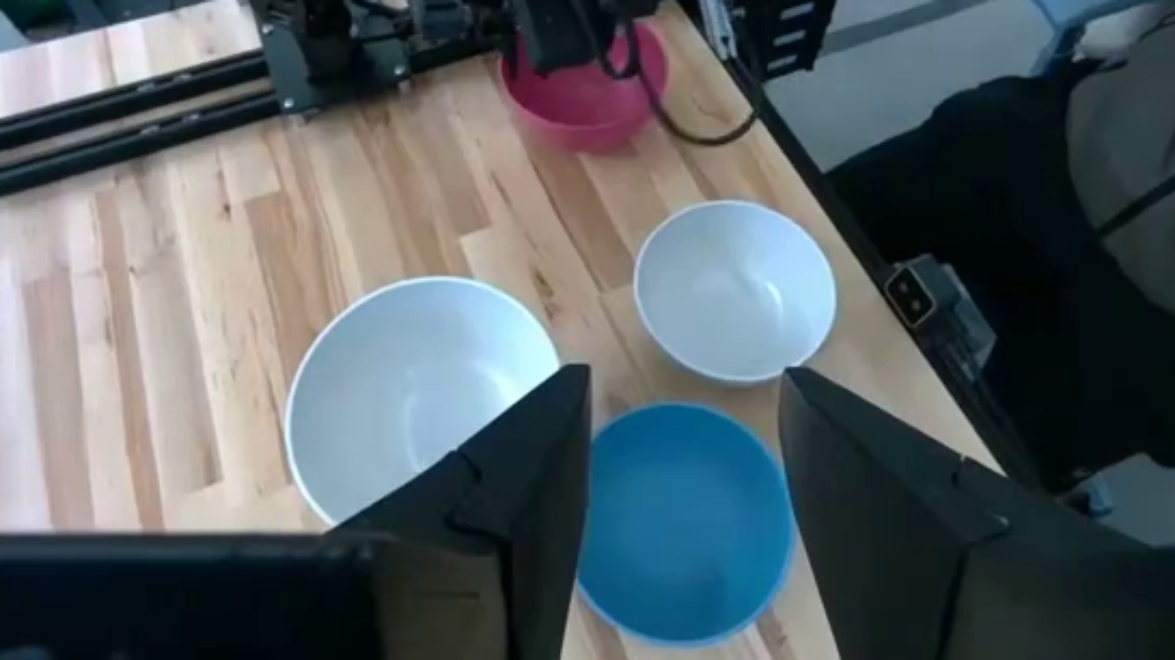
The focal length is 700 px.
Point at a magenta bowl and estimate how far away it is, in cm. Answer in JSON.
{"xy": [565, 93], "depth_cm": 69.0}
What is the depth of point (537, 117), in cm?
61.8
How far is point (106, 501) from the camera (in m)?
0.505
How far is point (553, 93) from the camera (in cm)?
68.7
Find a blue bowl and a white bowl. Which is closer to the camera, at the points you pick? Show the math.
Blue bowl: at (688, 514), depth ≈ 50.2 cm
White bowl: at (436, 350), depth ≈ 42.9 cm
Comparison: 42.9 < 50.2
Closer to the camera: white bowl
